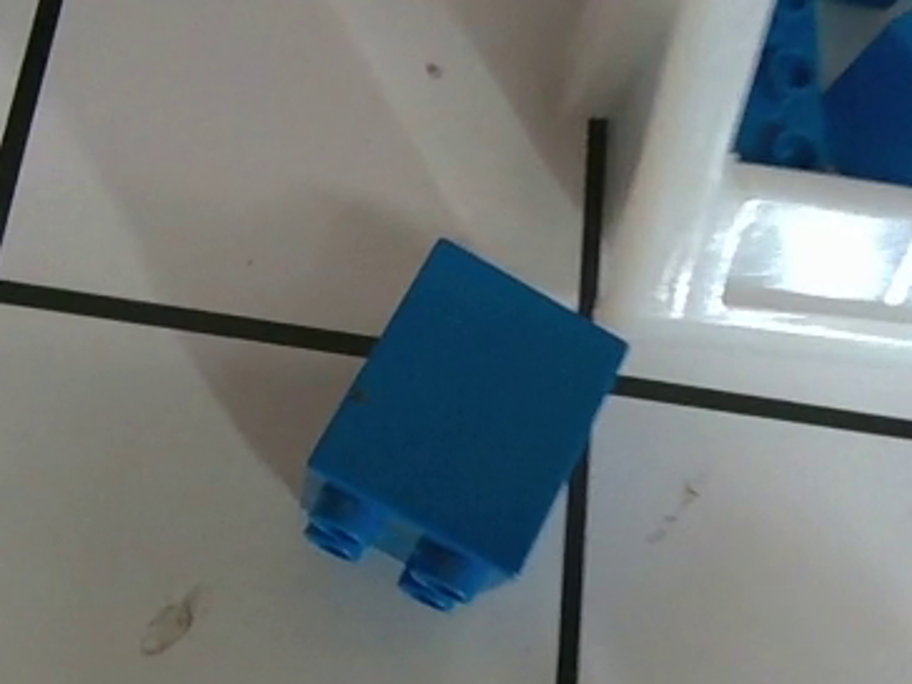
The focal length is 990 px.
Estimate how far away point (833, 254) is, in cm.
14.4
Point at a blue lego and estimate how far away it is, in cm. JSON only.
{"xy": [780, 129], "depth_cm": 17.1}
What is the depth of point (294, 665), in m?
0.150
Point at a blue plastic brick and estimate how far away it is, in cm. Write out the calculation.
Pixel: (447, 454)
Edges: (356, 379), (558, 491)
Apparent size = √((558 - 356)² + (491 - 379)²) = 231 px
True size ≈ 3.1 cm
Distance from the camera = focal length · true size / apparent size = 990 · 3.1 / 231 = 13.3 cm
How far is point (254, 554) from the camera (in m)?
0.153
